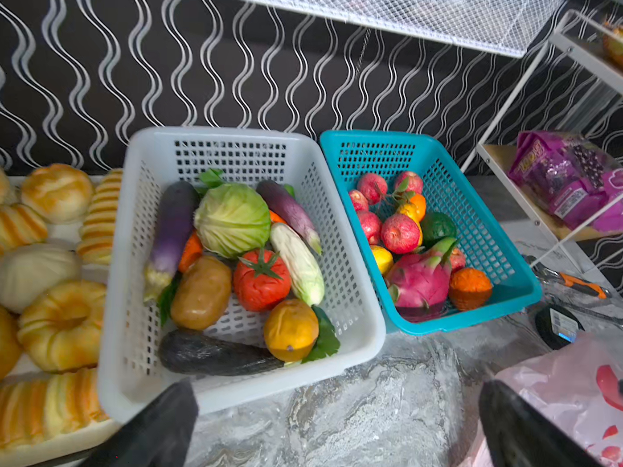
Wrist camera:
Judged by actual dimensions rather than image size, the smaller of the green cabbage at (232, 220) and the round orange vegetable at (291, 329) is the round orange vegetable.
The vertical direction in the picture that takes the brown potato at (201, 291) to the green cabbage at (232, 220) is up.
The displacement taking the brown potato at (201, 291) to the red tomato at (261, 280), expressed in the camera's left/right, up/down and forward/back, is 6.5 cm to the right, 0.9 cm up and 1.8 cm forward.
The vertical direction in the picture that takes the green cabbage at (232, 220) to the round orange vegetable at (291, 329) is down.
